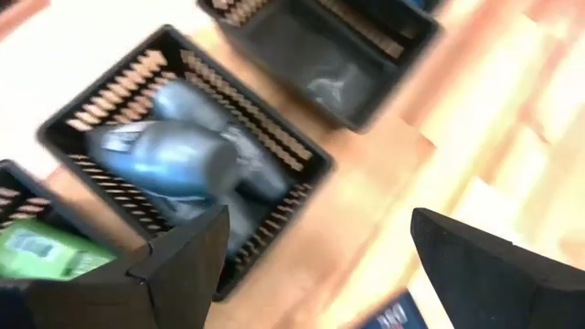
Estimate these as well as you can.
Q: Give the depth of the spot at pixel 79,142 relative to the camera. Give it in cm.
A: 19.8 centimetres
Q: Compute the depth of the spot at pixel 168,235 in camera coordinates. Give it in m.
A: 0.079 metres
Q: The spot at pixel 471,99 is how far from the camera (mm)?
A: 275 millimetres
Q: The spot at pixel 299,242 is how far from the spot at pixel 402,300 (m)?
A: 0.090 metres
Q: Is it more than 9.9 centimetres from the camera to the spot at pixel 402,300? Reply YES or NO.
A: YES
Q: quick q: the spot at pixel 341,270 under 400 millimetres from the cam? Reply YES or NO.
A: YES
